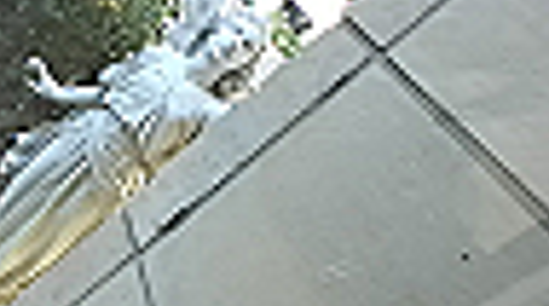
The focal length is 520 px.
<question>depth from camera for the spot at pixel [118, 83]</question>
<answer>96.5 centimetres</answer>
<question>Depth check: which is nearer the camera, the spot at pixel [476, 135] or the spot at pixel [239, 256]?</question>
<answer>The spot at pixel [476, 135]</answer>
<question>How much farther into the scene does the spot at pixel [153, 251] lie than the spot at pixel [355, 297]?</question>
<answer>13.7 centimetres</answer>
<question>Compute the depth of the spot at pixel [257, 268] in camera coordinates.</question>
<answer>49.5 centimetres</answer>
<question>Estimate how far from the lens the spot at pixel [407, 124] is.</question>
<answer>47.1 centimetres</answer>
